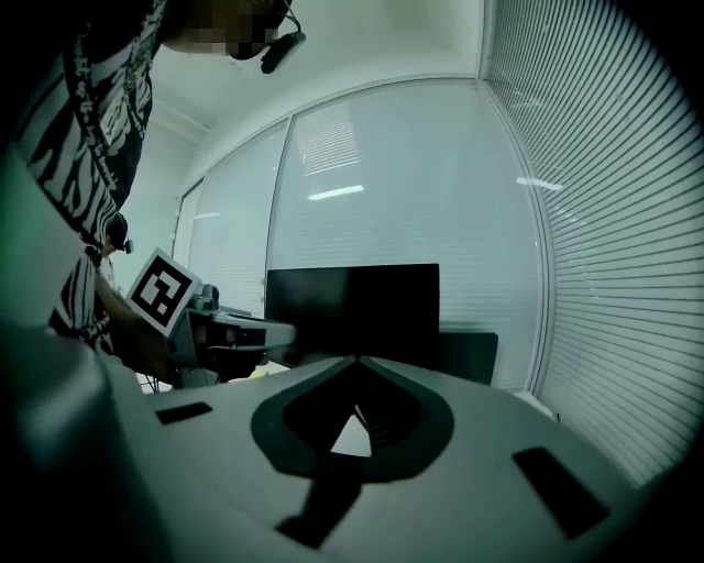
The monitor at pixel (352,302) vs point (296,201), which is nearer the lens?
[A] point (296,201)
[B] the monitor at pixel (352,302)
[B] the monitor at pixel (352,302)
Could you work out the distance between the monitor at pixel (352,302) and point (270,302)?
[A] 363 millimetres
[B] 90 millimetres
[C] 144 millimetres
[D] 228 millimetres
[A] 363 millimetres
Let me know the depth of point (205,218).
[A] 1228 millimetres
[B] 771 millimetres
[A] 1228 millimetres
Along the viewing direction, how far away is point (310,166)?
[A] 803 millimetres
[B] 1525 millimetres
[A] 803 millimetres
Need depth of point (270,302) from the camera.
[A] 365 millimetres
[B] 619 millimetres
[B] 619 millimetres
